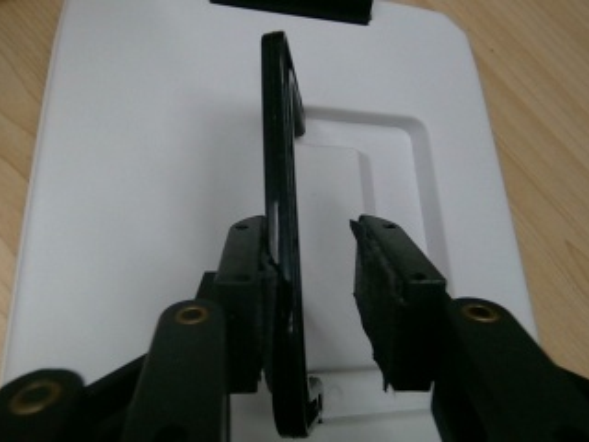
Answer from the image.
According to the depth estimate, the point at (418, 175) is 167 millimeters from the camera.
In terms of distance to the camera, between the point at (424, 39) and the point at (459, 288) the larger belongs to the point at (424, 39).
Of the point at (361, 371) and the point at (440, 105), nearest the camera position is the point at (361, 371).
